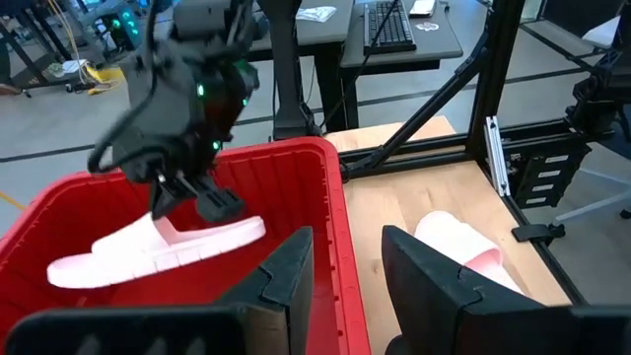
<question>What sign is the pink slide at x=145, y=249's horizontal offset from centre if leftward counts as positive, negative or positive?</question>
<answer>Positive</answer>
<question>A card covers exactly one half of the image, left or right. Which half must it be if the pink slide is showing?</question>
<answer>Right</answer>
